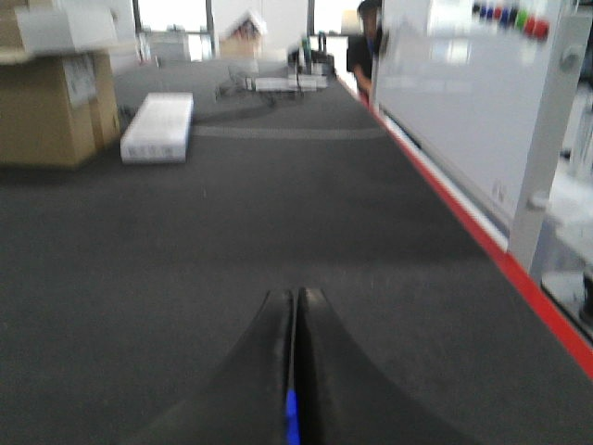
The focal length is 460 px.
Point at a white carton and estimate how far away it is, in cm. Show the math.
Pixel: (157, 134)
Edges: (128, 127), (188, 127)
Size in the image = 188 - 128 = 60 px
True size ≈ 14.7 cm
Depth = focal length * true size / size in the image = 460 * 14.7 / 60 = 112.7 cm
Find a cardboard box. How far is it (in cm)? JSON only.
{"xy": [46, 132], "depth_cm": 96.0}
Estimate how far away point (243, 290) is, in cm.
58.3
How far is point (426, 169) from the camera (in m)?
1.039
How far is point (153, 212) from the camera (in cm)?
79.4
